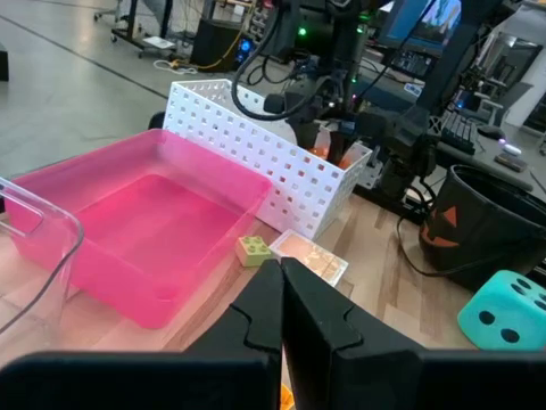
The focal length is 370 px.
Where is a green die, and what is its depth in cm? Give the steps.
Position in the image: (251, 249)
Edge pixels: (239, 258), (263, 242)
Size in pixels = sqrt((263 - 239)**2 + (258 - 242)**2) = 29 px
Actual size ~ 3.4 cm
Distance from the camera = focal length * actual size / size in pixels = 370 * 3.4 / 29 = 43.4 cm
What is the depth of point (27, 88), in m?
2.868
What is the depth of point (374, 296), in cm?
46.2
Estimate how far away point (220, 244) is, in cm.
34.9
